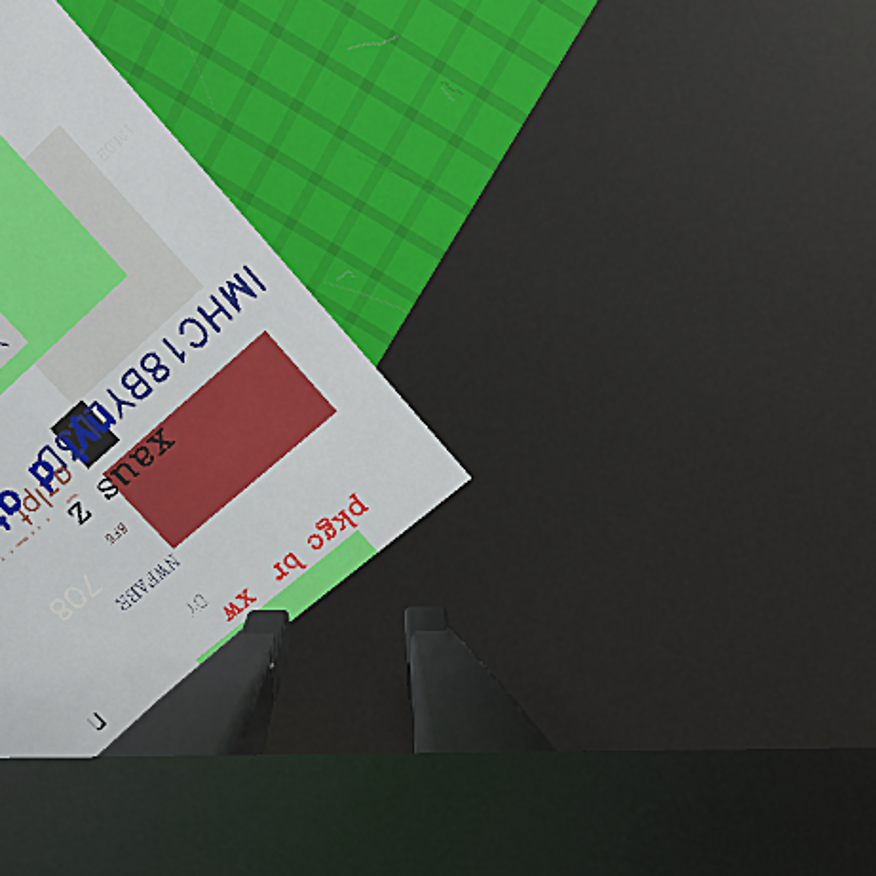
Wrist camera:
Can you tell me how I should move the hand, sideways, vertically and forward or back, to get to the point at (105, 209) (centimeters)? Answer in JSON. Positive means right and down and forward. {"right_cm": -5.6, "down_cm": -7.6, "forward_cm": 4.7}
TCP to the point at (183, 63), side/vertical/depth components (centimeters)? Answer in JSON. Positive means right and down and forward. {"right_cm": -3.7, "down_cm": -10.7, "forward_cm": 4.6}
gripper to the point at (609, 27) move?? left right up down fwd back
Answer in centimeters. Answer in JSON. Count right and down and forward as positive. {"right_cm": 5.3, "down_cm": -11.3, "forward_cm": 4.5}
